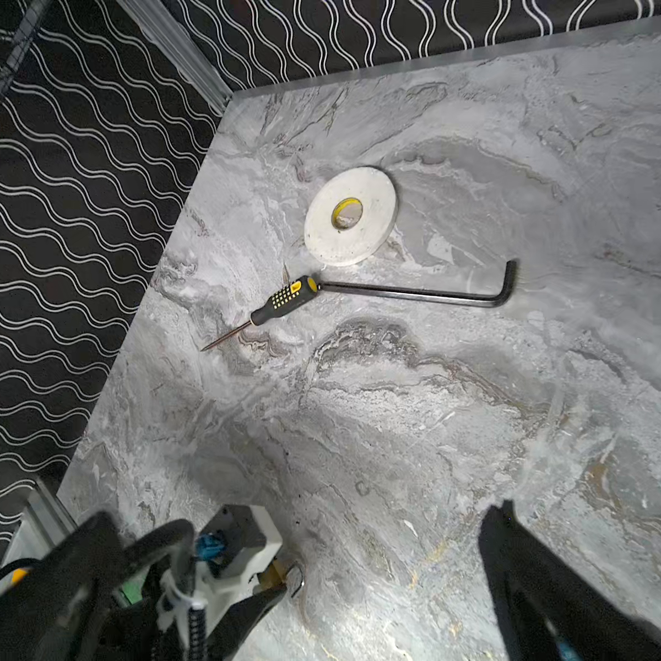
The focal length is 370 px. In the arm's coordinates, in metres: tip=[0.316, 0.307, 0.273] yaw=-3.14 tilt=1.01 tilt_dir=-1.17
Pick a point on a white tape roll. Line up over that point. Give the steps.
White tape roll: at (348, 223)
Where the gripper would land: (467, 510)
Gap right in the picture ≈ -0.078 m
Gap up in the picture ≈ 0.289 m
Picture right, in the arm's axes = (cos(yaw), sin(yaw)) = (cos(-3.14), sin(-3.14)) = (-1.000, -0.002)
Picture up, in the arm's axes = (-sin(yaw), cos(yaw)) = (0.002, -1.000)
Move = gap right × picture right + gap up × picture up = -0.078 × (-1.000, -0.002) + 0.289 × (0.002, -1.000) = (0.079, -0.289) m
Goal = tip + move = (0.316, 0.307) + (0.079, -0.289) = (0.395, 0.018) m
Length of the move = √(0.079² + (-0.289)²) = 0.300 m
Already lined up (within 0.02 m)? 0.300 ≥ 0.02, so no
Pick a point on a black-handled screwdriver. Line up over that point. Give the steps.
Black-handled screwdriver: at (297, 292)
Where the gripper would land: (467, 510)
Gap right in the picture ≈ -0.139 m
Gap up in the picture ≈ 0.210 m
Picture right, in the arm's axes = (cos(yaw), sin(yaw)) = (cos(-3.14), sin(-3.14)) = (-1.000, -0.002)
Picture up, in the arm's axes = (-sin(yaw), cos(yaw)) = (0.002, -1.000)
Move = gap right × picture right + gap up × picture up = -0.139 × (-1.000, -0.002) + 0.210 × (0.002, -1.000) = (0.139, -0.210) m
Goal = tip + move = (0.316, 0.307) + (0.139, -0.210) = (0.455, 0.097) m
Length of the move = √(0.139² + (-0.210)²) = 0.252 m
Already lined up (within 0.02 m)? 0.252 ≥ 0.02, so no
